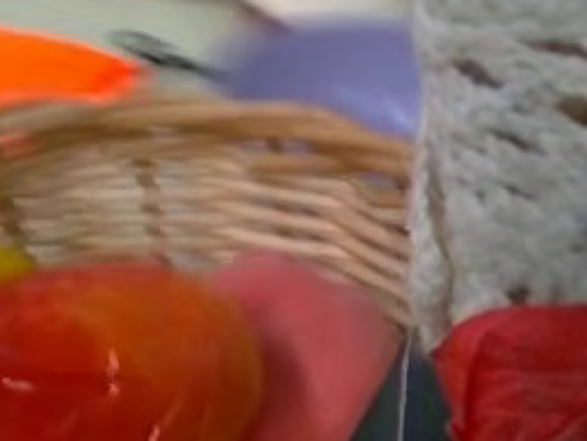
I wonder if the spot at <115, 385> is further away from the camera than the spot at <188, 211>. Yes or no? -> no
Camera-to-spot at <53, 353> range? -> Looks like 14.9 centimeters.
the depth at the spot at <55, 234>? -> 23.5 centimeters.
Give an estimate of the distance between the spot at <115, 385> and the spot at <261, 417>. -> ~3.8 centimeters
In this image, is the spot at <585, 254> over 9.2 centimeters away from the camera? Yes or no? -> no
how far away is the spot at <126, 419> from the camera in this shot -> The spot at <126, 419> sits about 14.9 centimeters away.
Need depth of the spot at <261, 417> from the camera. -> Approximately 17.8 centimeters.
